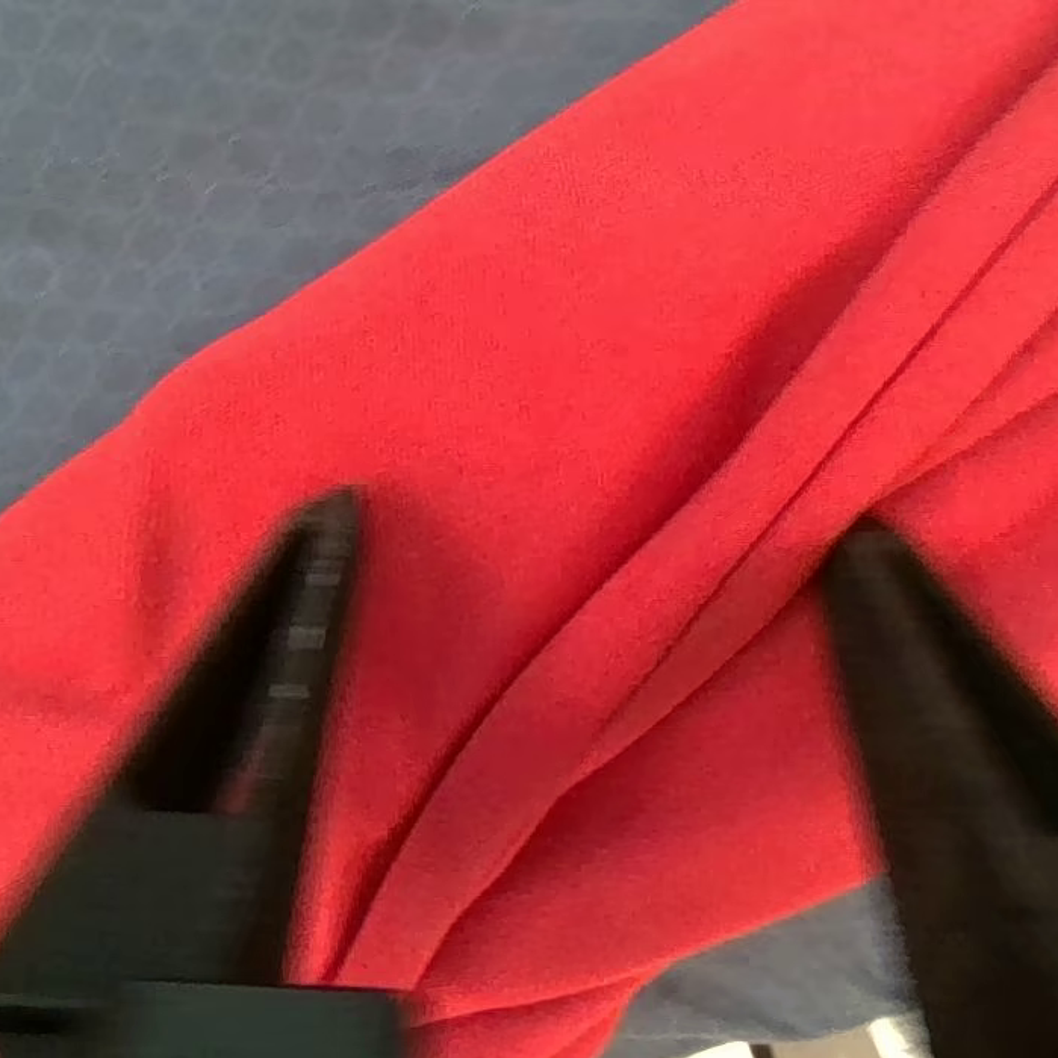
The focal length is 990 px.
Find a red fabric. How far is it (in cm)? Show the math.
Location: (745, 345)
Edge pixels: (458, 185), (802, 908)
Apparent size = √((802 - 458)² + (908 - 185)²) = 801 px
Actual size ≈ 10.4 cm
Distance from the camera = focal length · actual size / apparent size = 990 · 10.4 / 801 = 12.9 cm
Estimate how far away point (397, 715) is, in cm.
13.4
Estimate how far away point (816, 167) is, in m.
0.126
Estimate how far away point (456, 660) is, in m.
0.134
